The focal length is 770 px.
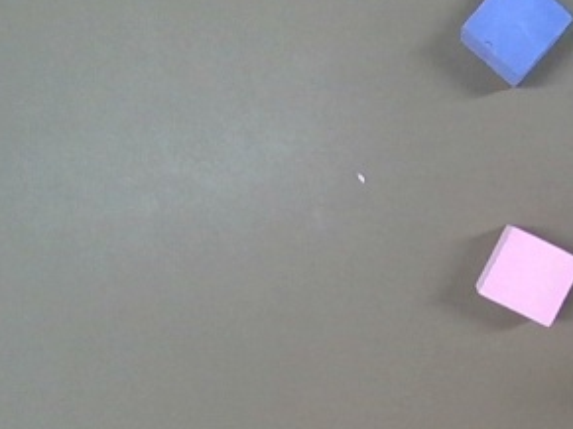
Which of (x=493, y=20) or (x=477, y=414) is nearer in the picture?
(x=493, y=20)

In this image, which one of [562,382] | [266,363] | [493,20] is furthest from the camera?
[266,363]

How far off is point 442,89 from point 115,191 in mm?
293

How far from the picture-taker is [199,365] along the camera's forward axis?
0.689m

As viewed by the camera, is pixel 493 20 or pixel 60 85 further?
pixel 60 85

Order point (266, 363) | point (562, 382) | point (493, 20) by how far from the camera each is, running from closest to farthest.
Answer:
point (493, 20)
point (562, 382)
point (266, 363)

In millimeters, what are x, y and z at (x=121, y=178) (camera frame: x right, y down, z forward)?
(-138, -29, 697)

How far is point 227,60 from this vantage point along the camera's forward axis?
67.6 cm

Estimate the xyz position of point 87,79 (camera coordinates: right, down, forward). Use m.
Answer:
(-0.163, -0.111, 0.700)

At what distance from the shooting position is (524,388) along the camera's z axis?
63.2 centimetres

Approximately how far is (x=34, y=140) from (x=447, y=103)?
355 mm

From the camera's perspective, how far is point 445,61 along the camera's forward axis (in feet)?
2.097

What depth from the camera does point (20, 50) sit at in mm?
711

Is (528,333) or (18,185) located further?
(18,185)

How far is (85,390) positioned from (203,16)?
0.342 metres

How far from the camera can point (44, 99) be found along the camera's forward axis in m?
0.708

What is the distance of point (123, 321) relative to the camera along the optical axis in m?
0.701

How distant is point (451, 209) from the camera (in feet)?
2.103

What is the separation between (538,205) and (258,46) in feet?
0.887

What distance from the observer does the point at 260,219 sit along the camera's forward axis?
674 millimetres

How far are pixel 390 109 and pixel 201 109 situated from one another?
0.160 meters

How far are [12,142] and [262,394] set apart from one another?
1.000 feet

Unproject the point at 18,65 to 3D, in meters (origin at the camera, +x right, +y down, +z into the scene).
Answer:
(-0.221, -0.123, 0.712)
